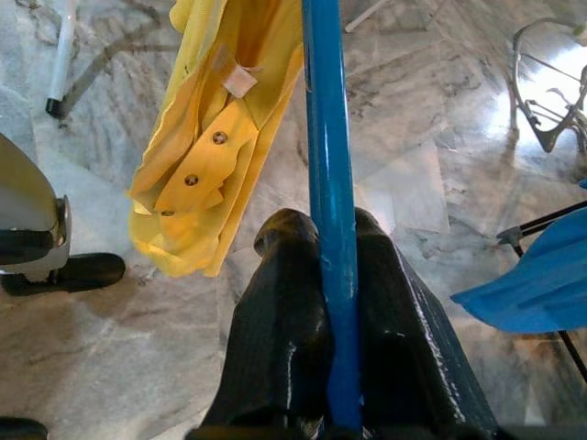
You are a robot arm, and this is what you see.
- How distant is the surface at [312, 60] from the surface at [566, 412]?
- 131.4 cm
- Which sits closer to the camera, the surface at [404, 101] or the surface at [312, 60], in this frame?
- the surface at [312, 60]
- What depth does the camera see the surface at [30, 201] at?
- 35.9 cm
- What distance separates the surface at [566, 412] from the camera?
- 100.7 cm
